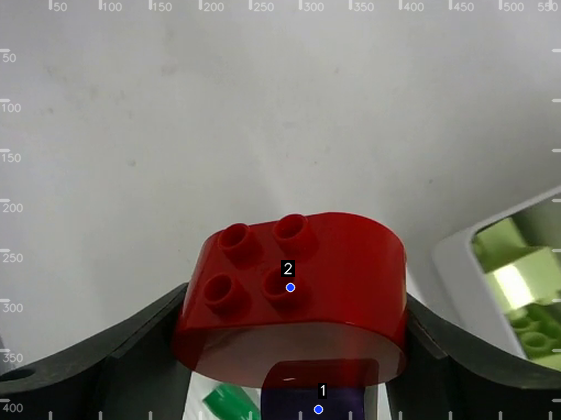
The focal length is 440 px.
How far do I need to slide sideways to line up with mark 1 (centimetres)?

right 0.9 cm

